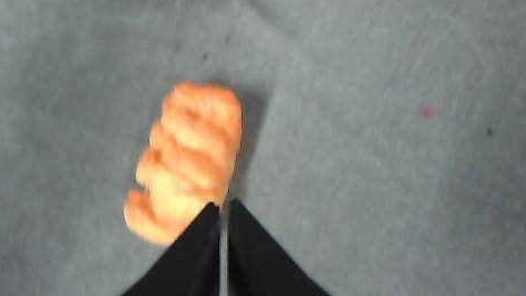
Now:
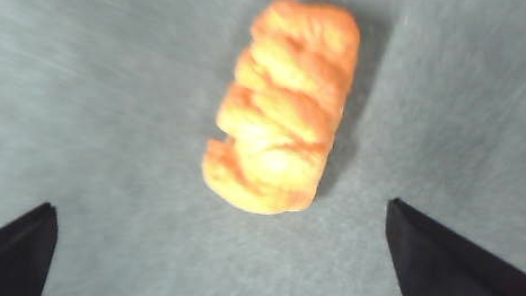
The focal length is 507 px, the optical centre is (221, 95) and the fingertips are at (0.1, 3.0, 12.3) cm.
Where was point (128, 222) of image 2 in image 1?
[62, 268]
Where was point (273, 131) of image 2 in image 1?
[177, 181]
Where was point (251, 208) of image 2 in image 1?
[161, 242]
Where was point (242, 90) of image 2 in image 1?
[154, 152]
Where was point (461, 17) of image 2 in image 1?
[315, 93]
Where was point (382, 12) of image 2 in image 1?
[260, 91]
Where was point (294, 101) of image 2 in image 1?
[193, 157]
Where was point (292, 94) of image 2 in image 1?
[192, 152]
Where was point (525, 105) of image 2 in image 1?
[361, 155]
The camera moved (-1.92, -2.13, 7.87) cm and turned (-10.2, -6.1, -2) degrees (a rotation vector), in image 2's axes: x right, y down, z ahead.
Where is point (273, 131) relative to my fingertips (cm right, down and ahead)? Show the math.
In image 1: (177, 181)
Lens distortion: small
Without the rotation = (177, 181) rotated by (10.2, 6.1, 2) degrees = (230, 89)
Disparity in x = 230 - 273 = -43 px
Pixels from centre = 230 - 221 = 9 px
Depth = (focal length · move right - pixels from centre · move ahead) / disparity = (507 · (-1.92) - 9 · 7.87) / (-43) = (-973.44 - 70.83) / (-43) = -1044.27 / (-43) = 24.3 cm
Right of the camera = (x - centre x) · depth / focal length = (273 - 221) · 24.3 / 507 = 2.5 cm
Down from the camera = (y - centre y) · depth / focal length = (131 - 95) · 24.3 / 507 = 1.7 cm
Offset = (right, down, depth) - fingertips = (2.5, 1.7, 24.3) - (0.1, 3.0, 12.3) = (2.4, -1.3, 12.0) cm
Between the fingers? no
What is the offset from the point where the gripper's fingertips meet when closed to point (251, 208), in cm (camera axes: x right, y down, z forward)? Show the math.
In image 1: (161, 242)
Lens distortion: small
Without the rotation = (161, 242) rotated by (10.2, 6.1, 2) degrees = (213, 146)
Disparity in y = 146 - 208 = -62 px
Pixels from centre = 146 - 95 = 51 px
Depth = (focal length · move down - pixels from centre · move ahead) / disparity = (507 · (-2.13) - 51 · 7.87) / (-62) = (-1079.91 - 401.37) / (-62) = -1481.28 / (-62) = 23.9 cm
Right of the camera = (x - centre x) · depth / focal length = (251 - 221) · 23.9 / 507 = 1.4 cm
Down from the camera = (y - centre y) · depth / focal length = (208 - 95) · 23.9 / 507 = 5.3 cm
Offset = (right, down, depth) - fingertips = (1.4, 5.3, 23.9) - (0.1, 3.0, 12.3) = (1.3, 2.3, 11.6) cm
Between the fingers? no
